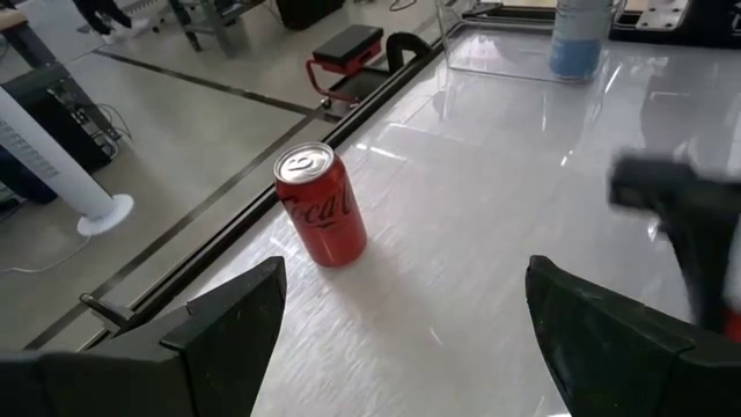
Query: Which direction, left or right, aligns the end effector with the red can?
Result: left
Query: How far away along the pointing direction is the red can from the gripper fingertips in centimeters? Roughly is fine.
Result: 21
